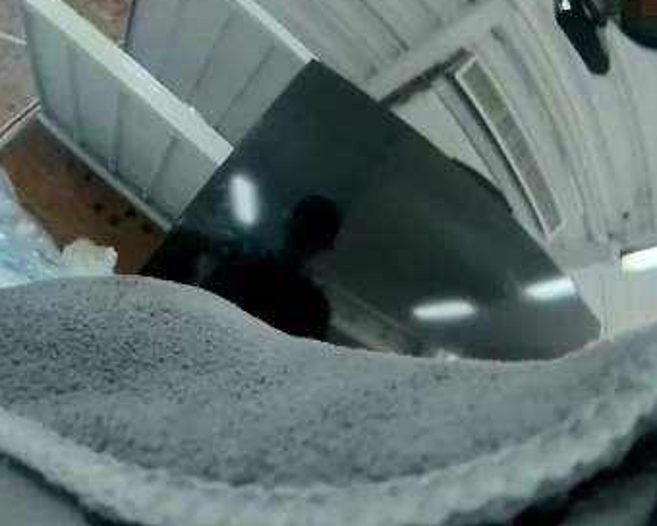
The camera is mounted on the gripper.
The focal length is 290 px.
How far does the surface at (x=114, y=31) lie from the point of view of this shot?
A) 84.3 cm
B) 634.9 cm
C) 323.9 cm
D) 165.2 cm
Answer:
A
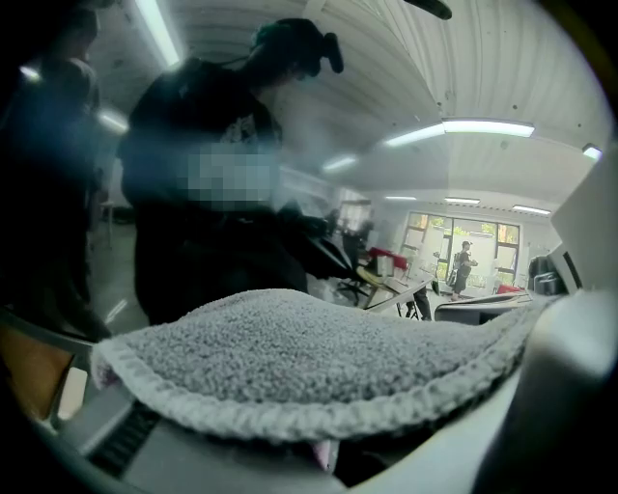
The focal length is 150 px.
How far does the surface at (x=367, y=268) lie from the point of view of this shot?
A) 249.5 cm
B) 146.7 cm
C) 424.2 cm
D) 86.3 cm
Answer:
B
